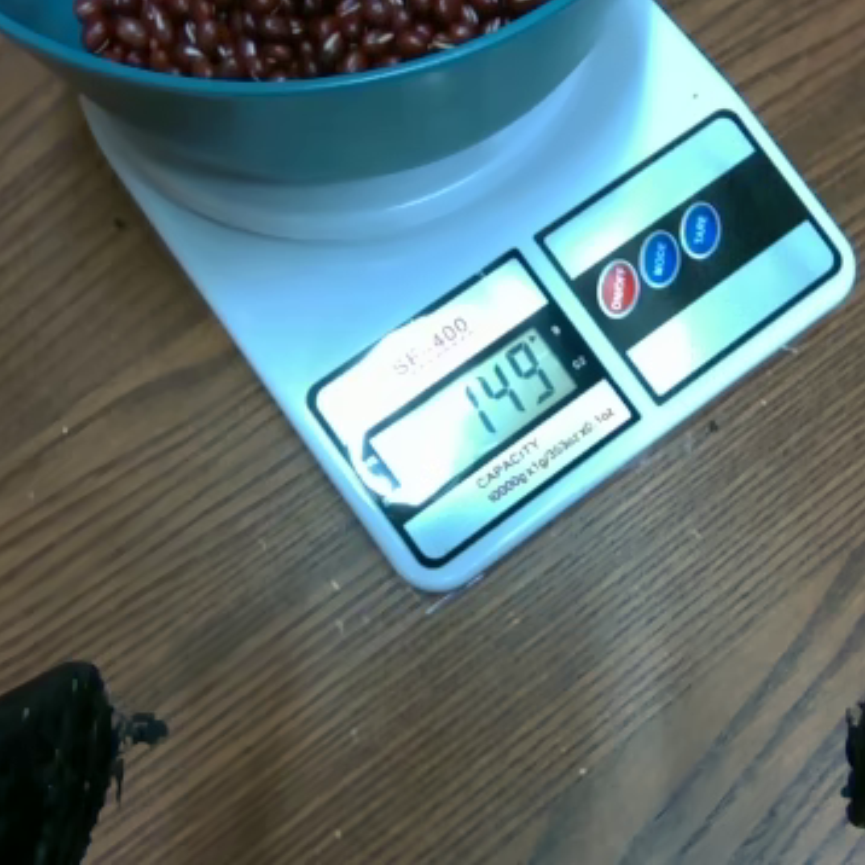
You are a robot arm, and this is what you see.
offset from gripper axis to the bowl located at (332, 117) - 0.029 m left / 0.061 m up
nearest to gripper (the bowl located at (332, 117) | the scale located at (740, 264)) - the bowl
